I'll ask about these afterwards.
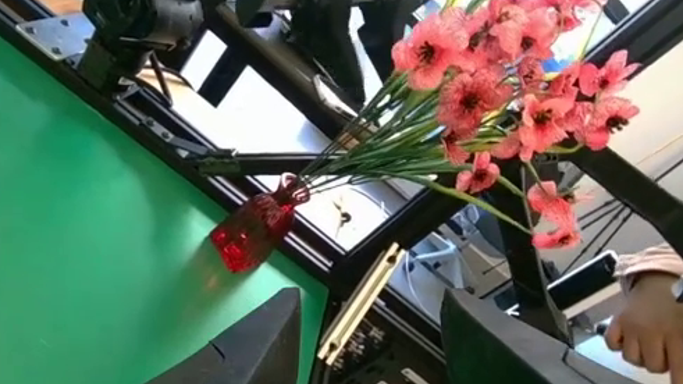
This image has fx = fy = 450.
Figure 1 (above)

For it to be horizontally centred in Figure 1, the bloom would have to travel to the left.
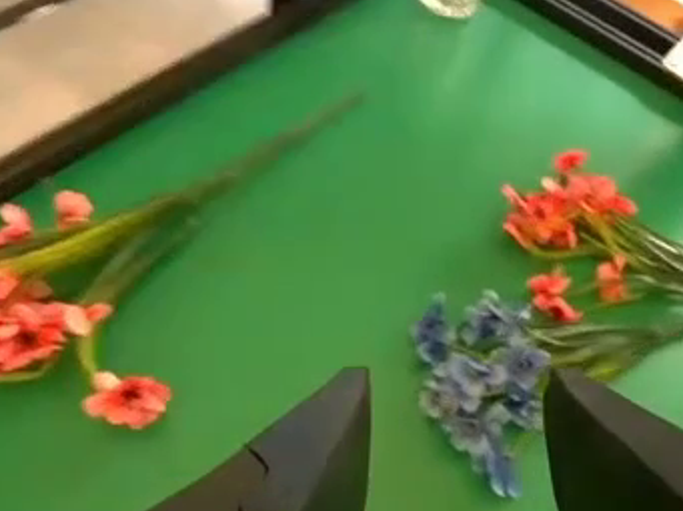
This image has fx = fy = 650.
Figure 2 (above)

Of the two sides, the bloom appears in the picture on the left.
